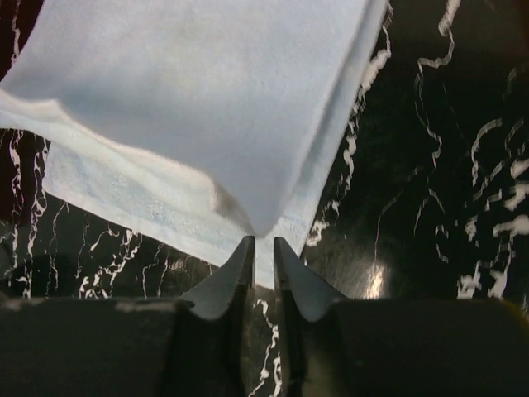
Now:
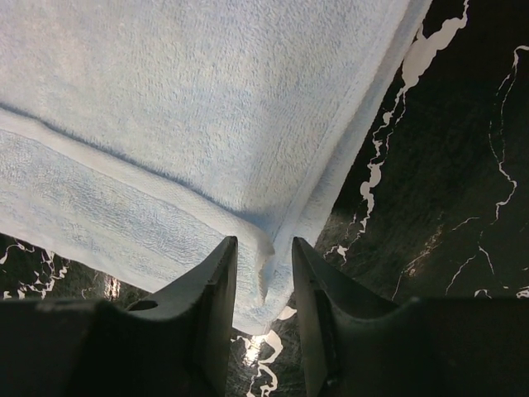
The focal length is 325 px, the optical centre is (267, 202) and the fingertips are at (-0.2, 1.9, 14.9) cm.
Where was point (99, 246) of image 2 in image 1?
[169, 220]
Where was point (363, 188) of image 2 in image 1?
[345, 156]
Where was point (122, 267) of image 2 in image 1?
[182, 237]
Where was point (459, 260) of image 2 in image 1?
[417, 202]
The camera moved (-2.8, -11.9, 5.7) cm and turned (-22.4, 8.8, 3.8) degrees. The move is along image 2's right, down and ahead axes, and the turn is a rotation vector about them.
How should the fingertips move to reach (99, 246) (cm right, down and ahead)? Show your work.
In image 1: (169, 220)
Lens distortion: small
With the camera's turn undone = (169, 220) rotated by (22.4, -8.8, -3.8) degrees = (101, 95)
Disparity in y = 95 - 246 = -151 px
Pixels from centre = 95 - 202 = -107 px
Depth = (focal length × move down - pixels from centre × move ahead) / disparity = (325 × (-11.9) - (-107) × 5.7) / (-151) = (-3867.5 - (-609.9)) / (-151) = -3257.6 / (-151) = 21.6 cm
Right of the camera ≈ -11.3 cm
Down from the camera ≈ 3.0 cm
From the fingertips = (right, down, depth) - fingertips = (-11.3, 3.0, 21.6) - (-0.2, 1.9, 14.9) = (-11.1, 1.1, 6.7) cm
If I closed now, would that point be between the fingertips? no
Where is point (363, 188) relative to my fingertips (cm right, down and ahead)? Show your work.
In image 1: (345, 156)
Lens distortion: small
With the camera's turn undone = (345, 156) rotated by (22.4, -8.8, -3.8) degrees = (293, 10)
Disparity in y = 10 - 188 = -178 px
Pixels from centre = 10 - 202 = -192 px
Depth = (focal length × move down - pixels from centre × move ahead) / disparity = (325 × (-11.9) - (-192) × 5.7) / (-178) = (-3867.5 - (-1094.4)) / (-178) = -2773.1 / (-178) = 15.6 cm
Right of the camera = (x - centre x) × depth / focal length = (363 - 267) × 15.6 / 325 = 4.6 cm
Down from the camera = (y - centre y) × depth / focal length = (188 - 202) × 15.6 / 325 = -0.7 cm
From the fingertips = (right, down, depth) - fingertips = (4.6, -0.7, 15.6) - (-0.2, 1.9, 14.9) = (4.8, -2.6, 0.7) cm
If I closed now, would that point be between the fingertips? no
